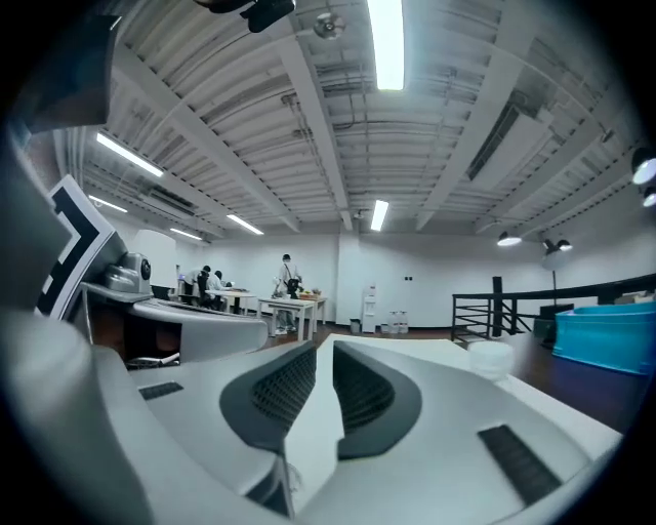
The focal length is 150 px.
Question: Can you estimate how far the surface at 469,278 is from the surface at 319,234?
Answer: roughly 13.9 feet

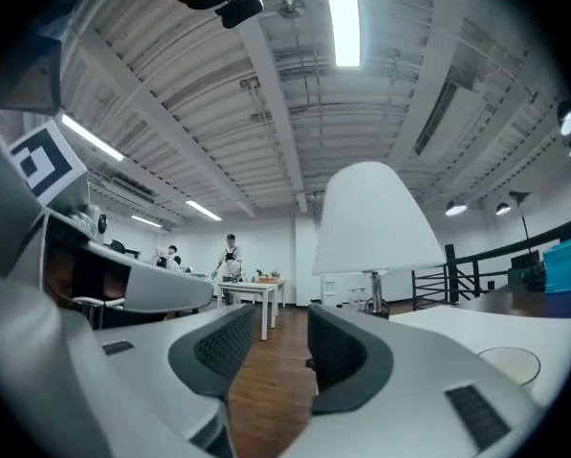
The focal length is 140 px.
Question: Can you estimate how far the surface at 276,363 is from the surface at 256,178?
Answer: roughly 10.5 feet

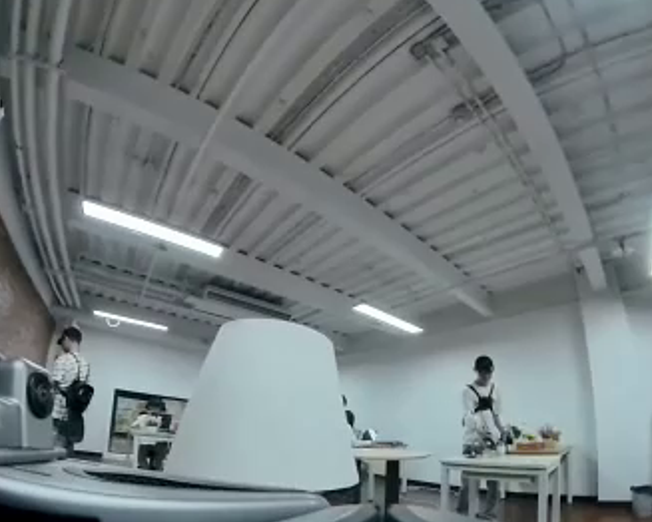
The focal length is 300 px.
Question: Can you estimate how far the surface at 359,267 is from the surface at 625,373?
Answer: roughly 10.9 feet

